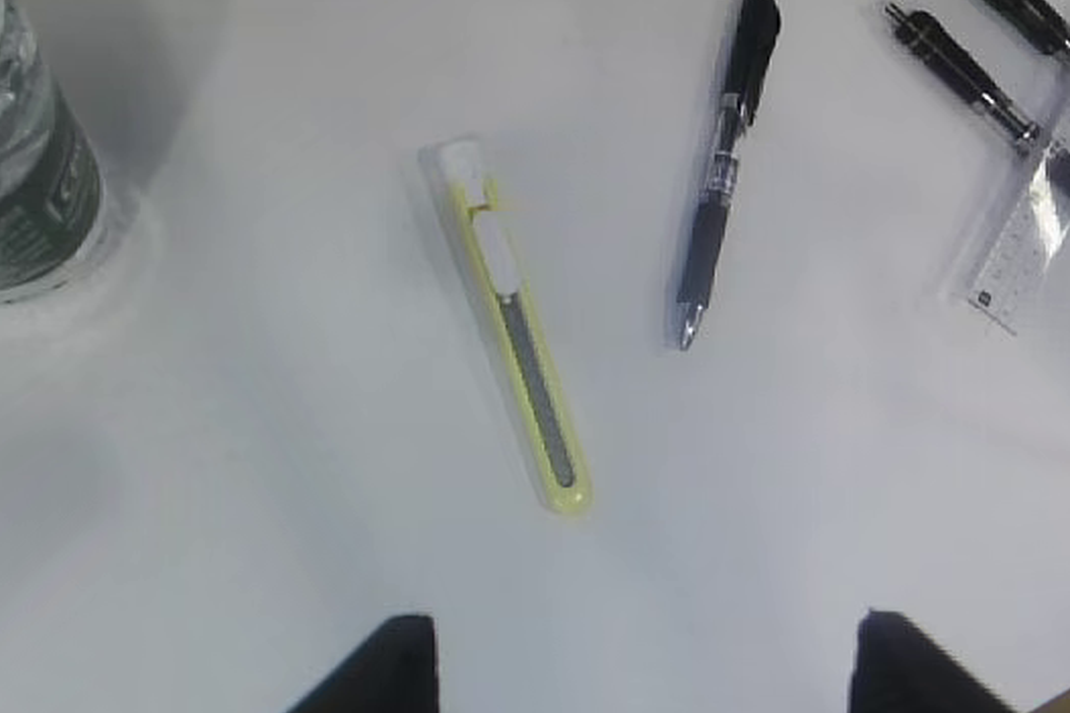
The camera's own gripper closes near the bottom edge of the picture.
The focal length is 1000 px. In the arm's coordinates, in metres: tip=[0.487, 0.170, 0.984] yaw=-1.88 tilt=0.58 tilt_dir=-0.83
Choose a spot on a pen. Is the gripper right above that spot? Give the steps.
Pen: at (760, 17)
Going straight down, the gripper lands at: (433, 595)
Gap right in the image ≈ 0.112 m
Gap up in the image ≈ 0.212 m
Image right, in the arm's axes = (cos(yaw), sin(yaw)) = (cos(-1.88), sin(-1.88)) = (-0.304, -0.953)
Image up, in the arm's axes = (-sin(yaw), cos(yaw)) = (0.953, -0.304)
Move = gap right × image right + gap up × image up = 0.112 × (-0.304, -0.953) + 0.212 × (0.953, -0.304) = (0.168, -0.171) m
Goal = tip + move = (0.487, 0.170) + (0.168, -0.171) = (0.655, -0.001) m
Distance to move = √(0.168² + (-0.171)²) = 0.240 m
Lined up (within 0.02 m)? 0.240 ≥ 0.02, so no
